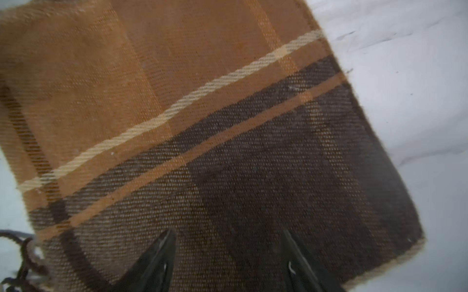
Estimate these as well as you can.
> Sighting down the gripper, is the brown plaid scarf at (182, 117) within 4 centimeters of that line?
nope
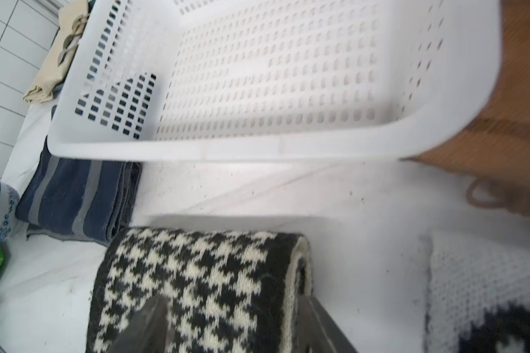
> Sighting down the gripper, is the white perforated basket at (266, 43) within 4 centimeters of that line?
nope
